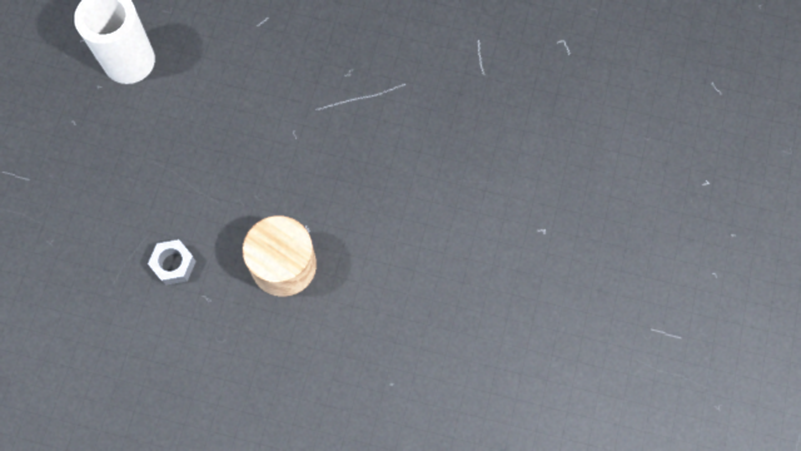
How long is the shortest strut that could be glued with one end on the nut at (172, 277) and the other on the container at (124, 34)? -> ~97 mm.
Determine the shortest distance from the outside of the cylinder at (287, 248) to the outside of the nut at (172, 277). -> ~29 mm.
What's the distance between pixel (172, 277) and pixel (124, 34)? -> ~124 mm.
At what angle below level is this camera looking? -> ~72°.
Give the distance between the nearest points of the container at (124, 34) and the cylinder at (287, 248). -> ~116 mm.
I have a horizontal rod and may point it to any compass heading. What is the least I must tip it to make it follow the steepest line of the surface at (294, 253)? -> ~0°.
